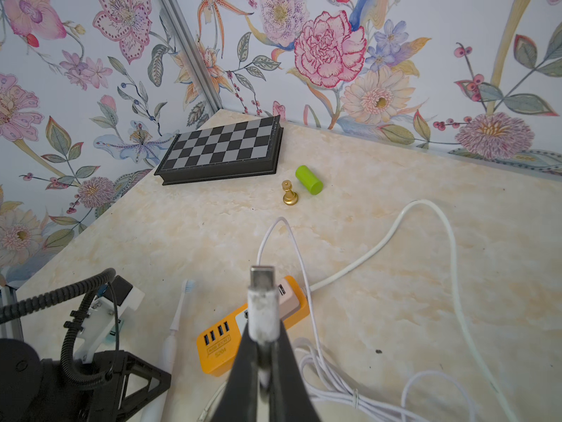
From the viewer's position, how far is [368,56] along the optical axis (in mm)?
426

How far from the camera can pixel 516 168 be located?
1.344ft

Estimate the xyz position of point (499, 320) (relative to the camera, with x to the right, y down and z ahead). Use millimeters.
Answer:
(246, 115, 293)

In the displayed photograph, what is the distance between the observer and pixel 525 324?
287mm

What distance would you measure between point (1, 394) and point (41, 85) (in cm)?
59.4

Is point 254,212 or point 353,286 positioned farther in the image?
point 254,212

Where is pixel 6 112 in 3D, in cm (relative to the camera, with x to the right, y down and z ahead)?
(-57.4, -19.1, 43.8)

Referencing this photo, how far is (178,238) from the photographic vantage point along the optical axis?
48.2cm

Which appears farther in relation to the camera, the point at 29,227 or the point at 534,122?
the point at 29,227

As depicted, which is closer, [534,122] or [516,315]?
[516,315]

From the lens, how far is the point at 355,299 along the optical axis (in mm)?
338

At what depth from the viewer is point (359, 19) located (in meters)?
0.39

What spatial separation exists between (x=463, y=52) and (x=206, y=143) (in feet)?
1.71

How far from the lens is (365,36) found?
40.6cm

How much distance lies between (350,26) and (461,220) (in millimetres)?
343

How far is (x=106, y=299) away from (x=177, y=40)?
69.5cm

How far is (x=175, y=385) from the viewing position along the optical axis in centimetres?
32.5

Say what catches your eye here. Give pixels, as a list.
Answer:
- cable plug (263,292)
